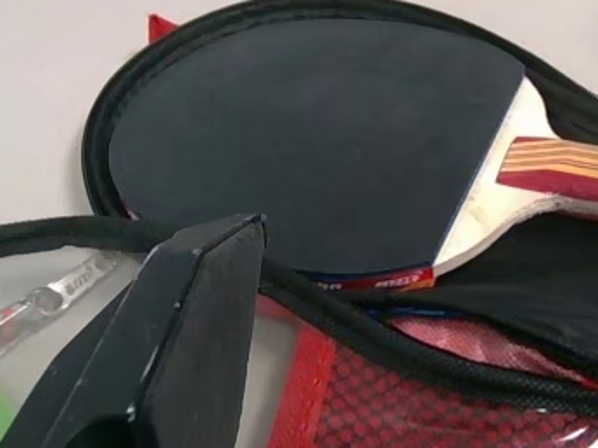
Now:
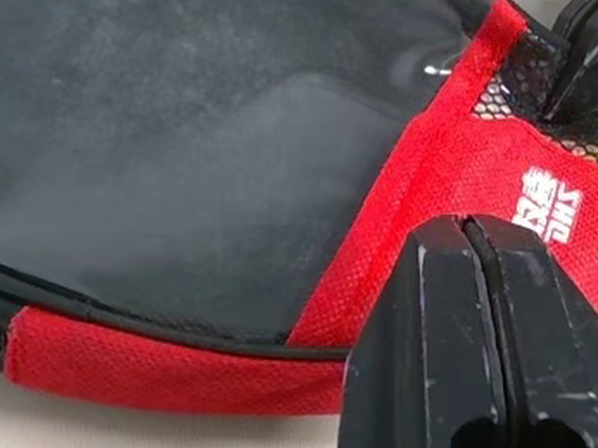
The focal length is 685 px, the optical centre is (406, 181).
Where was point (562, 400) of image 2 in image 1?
on the gripper
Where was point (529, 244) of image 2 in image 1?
on the gripper
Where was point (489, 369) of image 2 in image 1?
on the gripper
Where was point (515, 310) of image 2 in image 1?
on the gripper
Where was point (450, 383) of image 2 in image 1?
on the gripper
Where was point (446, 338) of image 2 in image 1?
on the gripper
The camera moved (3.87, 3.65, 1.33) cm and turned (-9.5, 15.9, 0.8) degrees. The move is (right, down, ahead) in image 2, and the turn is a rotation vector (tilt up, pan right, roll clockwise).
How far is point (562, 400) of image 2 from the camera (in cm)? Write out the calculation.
Match in image 1: it moves with the camera, so can't triangulate
Depth by eye ≈ 6.2 cm
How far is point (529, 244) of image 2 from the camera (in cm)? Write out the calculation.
Match in image 1: it moves with the camera, so can't triangulate
Depth by eye ≈ 8.2 cm
